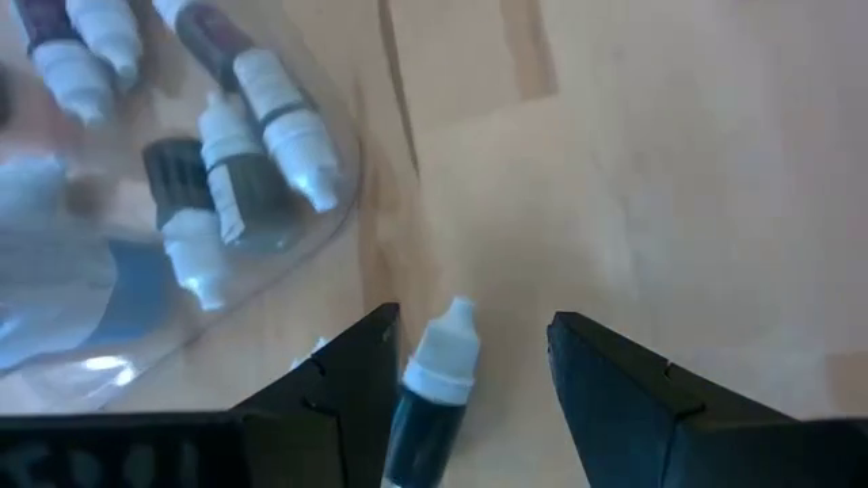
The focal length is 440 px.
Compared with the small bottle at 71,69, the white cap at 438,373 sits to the right in the photo.
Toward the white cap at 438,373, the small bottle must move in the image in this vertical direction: down.
